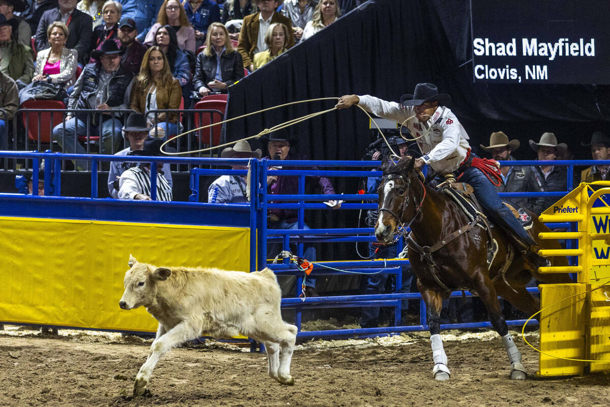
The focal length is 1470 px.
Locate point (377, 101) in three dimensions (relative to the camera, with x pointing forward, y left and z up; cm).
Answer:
(1371, -68, 95)

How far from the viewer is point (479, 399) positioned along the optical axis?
11.0 m

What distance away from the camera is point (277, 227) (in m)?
17.1

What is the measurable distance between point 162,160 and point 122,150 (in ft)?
20.0

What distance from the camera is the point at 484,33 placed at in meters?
18.9

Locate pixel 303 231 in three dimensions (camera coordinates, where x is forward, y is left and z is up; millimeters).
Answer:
(14961, 13, -282)

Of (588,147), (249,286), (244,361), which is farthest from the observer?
(588,147)

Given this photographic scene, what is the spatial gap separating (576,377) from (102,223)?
5276mm

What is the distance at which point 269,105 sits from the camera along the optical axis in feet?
60.7

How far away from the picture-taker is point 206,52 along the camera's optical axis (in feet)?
71.6

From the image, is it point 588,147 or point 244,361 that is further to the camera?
point 588,147

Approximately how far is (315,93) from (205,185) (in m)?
1.84

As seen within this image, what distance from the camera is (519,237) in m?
13.6

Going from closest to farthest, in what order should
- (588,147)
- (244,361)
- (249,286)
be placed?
(249,286)
(244,361)
(588,147)

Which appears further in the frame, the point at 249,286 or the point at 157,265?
the point at 157,265

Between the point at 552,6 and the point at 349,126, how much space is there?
308 cm

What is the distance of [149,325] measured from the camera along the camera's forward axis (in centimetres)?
1497

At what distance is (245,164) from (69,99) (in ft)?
25.7

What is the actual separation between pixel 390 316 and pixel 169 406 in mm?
7288

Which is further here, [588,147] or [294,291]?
[588,147]

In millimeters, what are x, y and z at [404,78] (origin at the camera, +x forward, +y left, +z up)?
(19437, -1323, 1652)

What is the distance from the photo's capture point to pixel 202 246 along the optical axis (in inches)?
581

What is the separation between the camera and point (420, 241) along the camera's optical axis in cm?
1272
